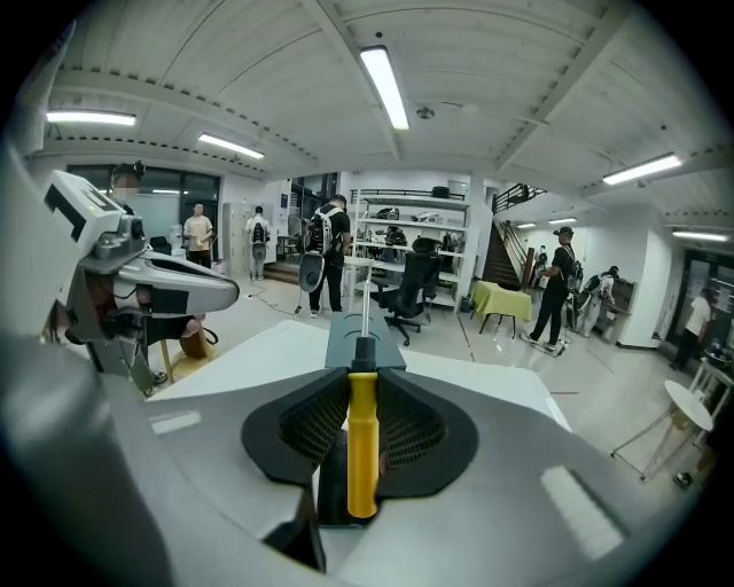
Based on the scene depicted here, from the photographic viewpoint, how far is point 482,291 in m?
2.22

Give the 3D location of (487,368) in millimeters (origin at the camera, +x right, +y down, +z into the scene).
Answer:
(329, 220, 383)

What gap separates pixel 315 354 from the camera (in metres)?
0.42

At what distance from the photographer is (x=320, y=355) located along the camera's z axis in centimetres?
41.2

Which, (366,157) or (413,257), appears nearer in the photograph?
(413,257)

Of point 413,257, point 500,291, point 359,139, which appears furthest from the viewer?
point 359,139

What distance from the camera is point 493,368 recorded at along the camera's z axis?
0.38 m

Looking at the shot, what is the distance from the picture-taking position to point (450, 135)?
6.689 ft

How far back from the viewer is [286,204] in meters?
5.14

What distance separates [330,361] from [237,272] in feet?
15.05

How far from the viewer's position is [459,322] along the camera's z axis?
2.47m

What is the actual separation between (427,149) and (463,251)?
2.01 meters

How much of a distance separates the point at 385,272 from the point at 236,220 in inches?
148.65

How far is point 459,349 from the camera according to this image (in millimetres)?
1800

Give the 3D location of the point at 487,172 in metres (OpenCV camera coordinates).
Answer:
(2.261, -2.110, 2.459)

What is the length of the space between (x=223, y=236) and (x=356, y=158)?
145.67 inches

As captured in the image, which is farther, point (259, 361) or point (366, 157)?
point (366, 157)
